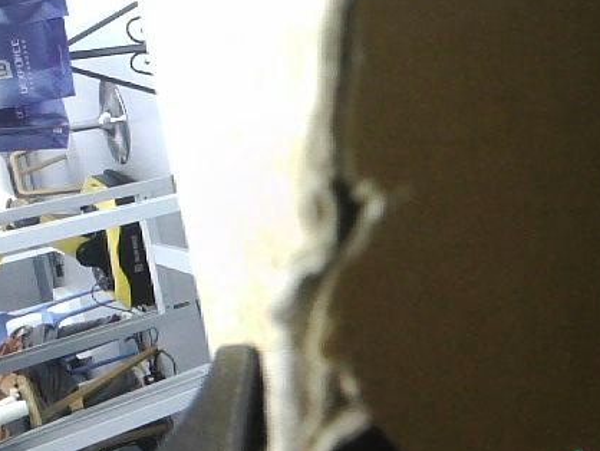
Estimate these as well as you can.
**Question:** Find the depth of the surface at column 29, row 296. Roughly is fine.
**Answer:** The surface at column 29, row 296 appears at a camera distance of 12 ft.

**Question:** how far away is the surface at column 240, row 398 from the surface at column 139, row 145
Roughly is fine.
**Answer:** The estimated distance from the surface at column 240, row 398 to the surface at column 139, row 145 is 10 ft.

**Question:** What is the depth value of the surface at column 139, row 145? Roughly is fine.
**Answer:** Looking through the camera, the surface at column 139, row 145 is about 10 ft away.

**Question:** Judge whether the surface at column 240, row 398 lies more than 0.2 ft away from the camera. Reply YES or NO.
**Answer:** YES.

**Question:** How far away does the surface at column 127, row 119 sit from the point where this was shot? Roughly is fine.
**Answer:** Measured from the camera, the surface at column 127, row 119 is 10 ft away.

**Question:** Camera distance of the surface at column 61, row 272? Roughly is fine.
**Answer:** The camera is separated from the surface at column 61, row 272 by 12 ft.

